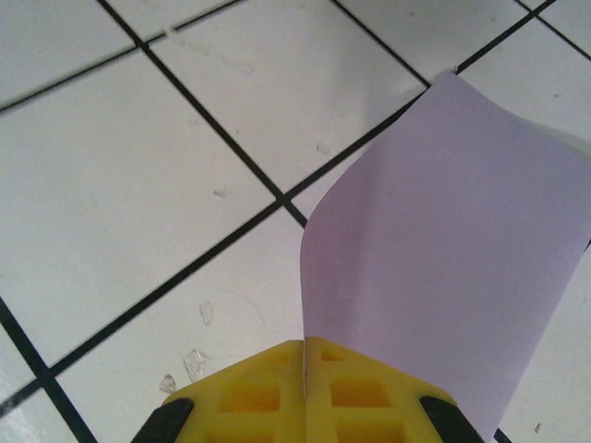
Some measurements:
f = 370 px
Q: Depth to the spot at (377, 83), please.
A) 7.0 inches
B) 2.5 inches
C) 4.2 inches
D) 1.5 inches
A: A
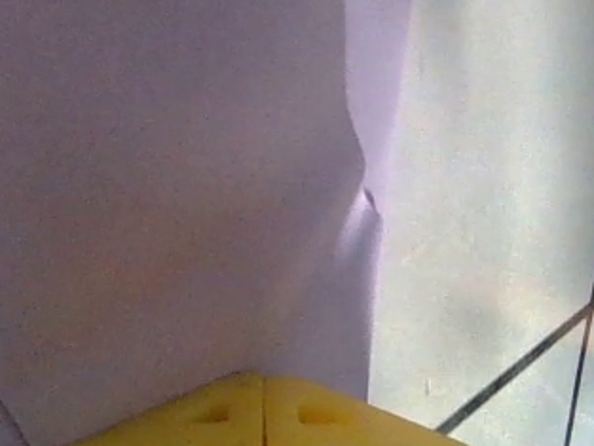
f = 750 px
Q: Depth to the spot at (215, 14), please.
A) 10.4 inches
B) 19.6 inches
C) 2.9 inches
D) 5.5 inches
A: C
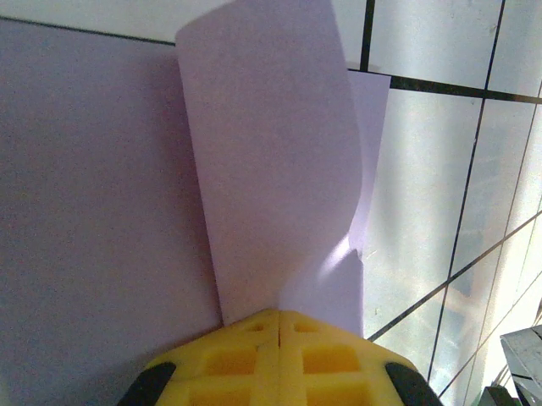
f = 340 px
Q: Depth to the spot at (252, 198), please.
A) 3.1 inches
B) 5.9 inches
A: A
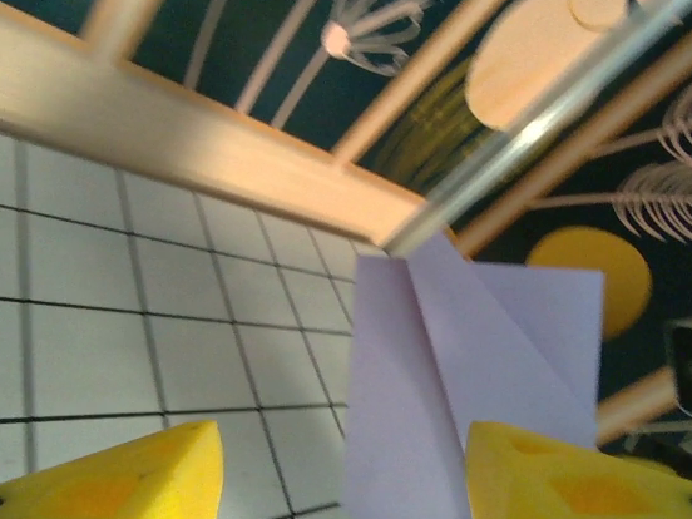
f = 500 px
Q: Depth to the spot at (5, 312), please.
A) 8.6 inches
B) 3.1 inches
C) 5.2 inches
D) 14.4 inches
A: D
